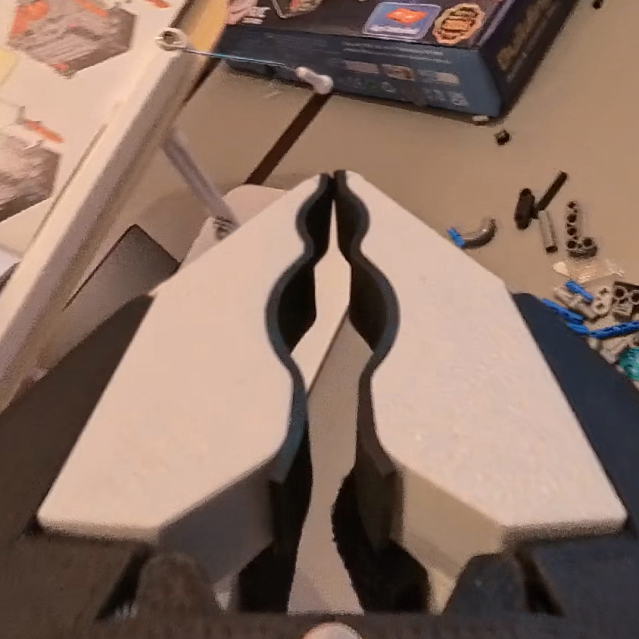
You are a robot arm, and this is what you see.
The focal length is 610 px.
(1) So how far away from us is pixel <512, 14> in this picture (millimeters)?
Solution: About 342 millimeters from the camera.
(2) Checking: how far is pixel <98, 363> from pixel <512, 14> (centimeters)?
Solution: Approximately 35.2 centimeters.
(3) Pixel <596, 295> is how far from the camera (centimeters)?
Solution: About 31.0 centimeters.
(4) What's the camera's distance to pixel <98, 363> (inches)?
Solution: That's 3.4 inches.
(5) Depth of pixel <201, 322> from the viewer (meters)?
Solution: It's about 0.091 meters away.
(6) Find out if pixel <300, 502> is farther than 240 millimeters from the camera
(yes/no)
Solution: yes
